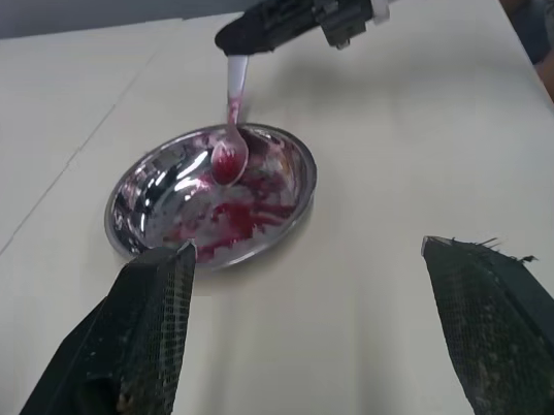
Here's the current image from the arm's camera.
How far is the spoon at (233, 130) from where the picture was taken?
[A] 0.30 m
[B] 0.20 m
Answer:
[A] 0.30 m
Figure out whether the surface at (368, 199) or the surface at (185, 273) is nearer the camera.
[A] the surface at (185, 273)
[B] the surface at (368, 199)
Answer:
[A] the surface at (185, 273)
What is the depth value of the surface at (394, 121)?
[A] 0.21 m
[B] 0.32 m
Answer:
[B] 0.32 m
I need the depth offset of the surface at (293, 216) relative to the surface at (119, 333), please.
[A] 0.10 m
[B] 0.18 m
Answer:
[B] 0.18 m
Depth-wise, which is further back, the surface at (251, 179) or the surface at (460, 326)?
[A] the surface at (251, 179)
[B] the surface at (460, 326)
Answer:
[A] the surface at (251, 179)
